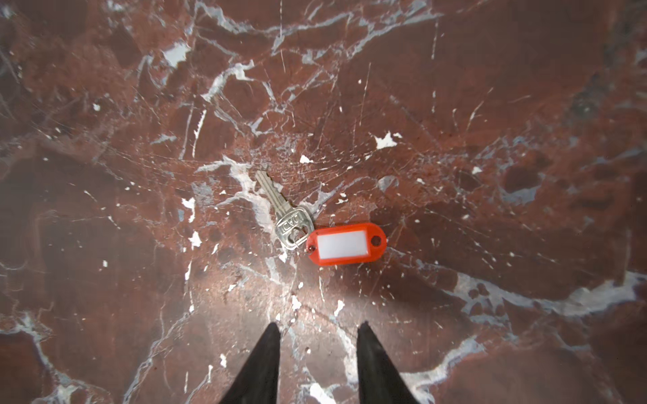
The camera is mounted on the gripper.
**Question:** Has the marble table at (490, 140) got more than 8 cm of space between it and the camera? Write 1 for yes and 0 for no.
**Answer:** 1

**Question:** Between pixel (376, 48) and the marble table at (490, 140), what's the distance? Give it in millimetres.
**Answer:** 82 mm.

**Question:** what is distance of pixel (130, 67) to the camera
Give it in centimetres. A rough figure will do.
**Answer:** 17 cm.

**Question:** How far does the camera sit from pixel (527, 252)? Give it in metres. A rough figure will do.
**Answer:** 0.12 m.

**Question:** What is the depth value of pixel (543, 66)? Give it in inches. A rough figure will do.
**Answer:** 5 in.

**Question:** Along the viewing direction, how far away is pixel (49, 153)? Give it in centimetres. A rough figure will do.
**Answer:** 19 cm.

